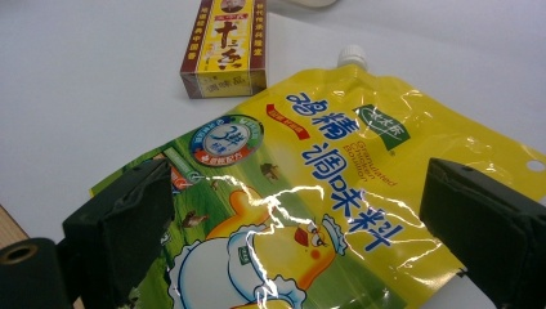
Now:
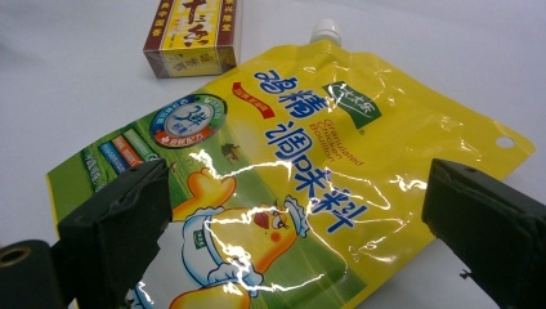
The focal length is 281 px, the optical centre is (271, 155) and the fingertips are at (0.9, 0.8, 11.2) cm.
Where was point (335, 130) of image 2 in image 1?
[367, 151]
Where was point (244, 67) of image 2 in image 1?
[274, 89]
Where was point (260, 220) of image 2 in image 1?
[300, 238]
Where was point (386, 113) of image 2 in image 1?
[415, 136]
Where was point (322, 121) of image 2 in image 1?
[355, 143]
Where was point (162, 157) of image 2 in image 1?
[202, 175]
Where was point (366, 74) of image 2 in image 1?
[392, 97]
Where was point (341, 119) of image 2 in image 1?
[373, 140]
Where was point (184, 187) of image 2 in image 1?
[227, 204]
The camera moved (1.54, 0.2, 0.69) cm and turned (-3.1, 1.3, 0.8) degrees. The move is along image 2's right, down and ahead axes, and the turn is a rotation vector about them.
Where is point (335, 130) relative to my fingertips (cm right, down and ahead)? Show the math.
Match in image 1: (367, 151)
Lens distortion: small
Without the rotation = (367, 151) rotated by (3.1, -1.3, -0.8) degrees = (360, 135)
Disparity in x = 360 - 335 = 25 px
Pixels from centre = 360 - 271 = 89 px
Depth = (focal length · move right - pixels from centre · move ahead) / disparity = (281 · 1.54 - 89 · 0.69) / 25 = (432.74 - 61.41) / 25 = 371.33 / 25 = 14.9 cm
Right of the camera = (x - centre x) · depth / focal length = (335 - 271) · 14.9 / 281 = 3.4 cm
Down from the camera = (y - centre y) · depth / focal length = (130 - 155) · 14.9 / 281 = -1.3 cm
Offset = (right, down, depth) - fingertips = (3.4, -1.3, 14.9) - (0.9, 0.8, 11.2) = (2.5, -2.1, 3.7) cm
Would closing now pinch that exact spot? no
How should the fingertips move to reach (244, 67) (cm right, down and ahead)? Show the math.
Match in image 1: (274, 89)
Lens distortion: small
Without the rotation = (274, 89) rotated by (3.1, -1.3, -0.8) degrees = (267, 73)
Disparity in x = 267 - 244 = 23 px
Pixels from centre = 267 - 271 = -4 px
Depth = (focal length · move right - pixels from centre · move ahead) / disparity = (281 · 1.54 - (-4) · 0.69) / 23 = (432.74 - (-2.76)) / 23 = 435.5 / 23 = 18.9 cm
Right of the camera = (x - centre x) · depth / focal length = (244 - 271) · 18.9 / 281 = -1.8 cm
Down from the camera = (y - centre y) · depth / focal length = (67 - 155) · 18.9 / 281 = -5.9 cm
Offset = (right, down, depth) - fingertips = (-1.8, -5.9, 18.9) - (0.9, 0.8, 11.2) = (-2.7, -6.7, 7.7) cm
Would closing now pinch that exact spot? no
